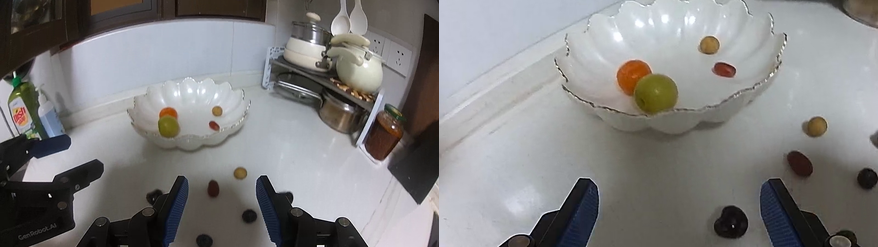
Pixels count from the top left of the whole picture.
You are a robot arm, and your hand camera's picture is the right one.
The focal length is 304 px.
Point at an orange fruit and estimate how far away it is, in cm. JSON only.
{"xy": [633, 75], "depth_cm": 36.3}
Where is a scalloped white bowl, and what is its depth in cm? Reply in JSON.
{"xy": [678, 26], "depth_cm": 47.0}
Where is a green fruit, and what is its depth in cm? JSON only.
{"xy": [656, 92], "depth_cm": 32.2}
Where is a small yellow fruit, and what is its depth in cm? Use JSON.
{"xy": [710, 44], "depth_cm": 43.0}
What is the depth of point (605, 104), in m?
0.357
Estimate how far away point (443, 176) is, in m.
0.308
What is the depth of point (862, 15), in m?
0.495
